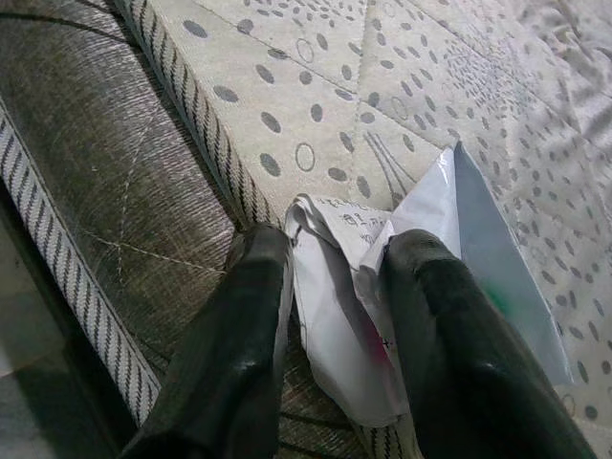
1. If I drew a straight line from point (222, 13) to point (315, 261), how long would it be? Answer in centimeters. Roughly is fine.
10 cm
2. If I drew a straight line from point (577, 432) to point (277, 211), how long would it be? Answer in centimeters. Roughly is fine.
8 cm
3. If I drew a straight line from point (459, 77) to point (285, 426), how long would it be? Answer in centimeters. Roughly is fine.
20 cm
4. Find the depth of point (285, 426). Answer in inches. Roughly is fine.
4 in
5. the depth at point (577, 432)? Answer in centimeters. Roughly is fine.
5 cm
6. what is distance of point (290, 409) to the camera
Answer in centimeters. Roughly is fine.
9 cm
